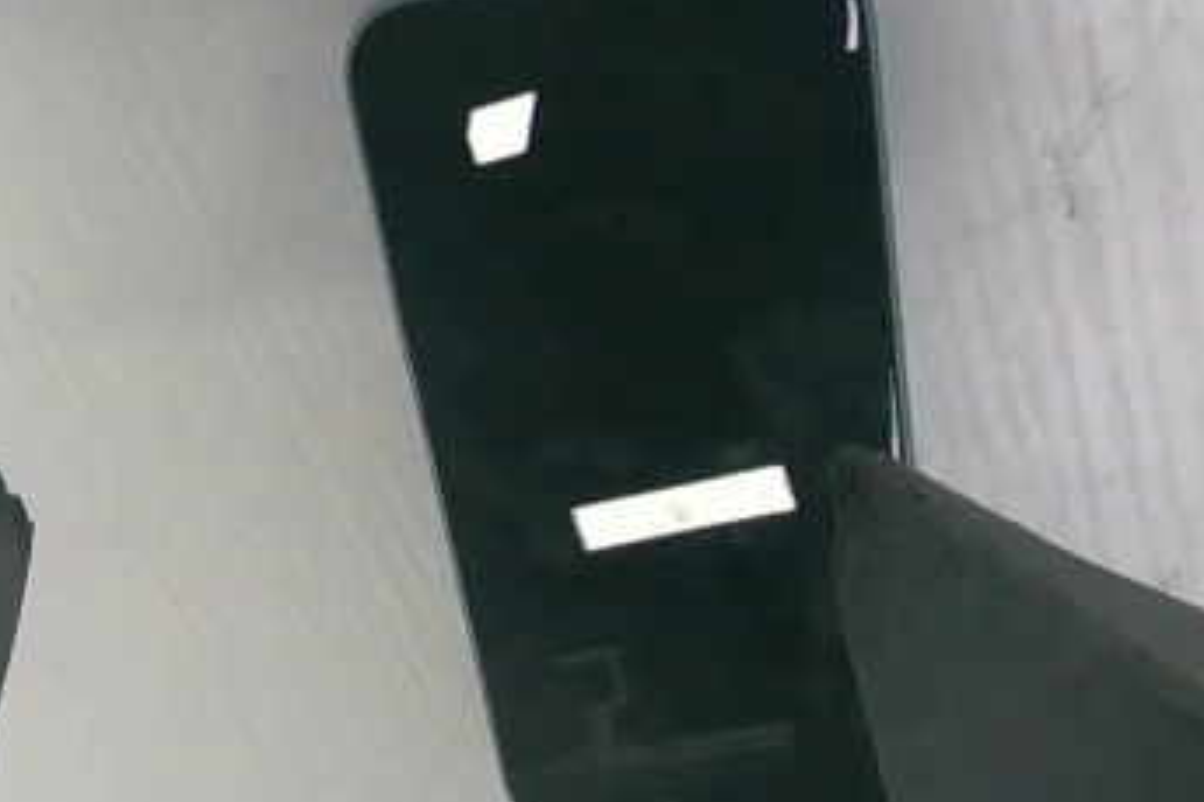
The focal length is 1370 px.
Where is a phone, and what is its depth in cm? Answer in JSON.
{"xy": [621, 155], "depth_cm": 18.8}
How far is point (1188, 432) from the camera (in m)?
0.193
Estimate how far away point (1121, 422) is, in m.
0.195
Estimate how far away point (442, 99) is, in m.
0.190
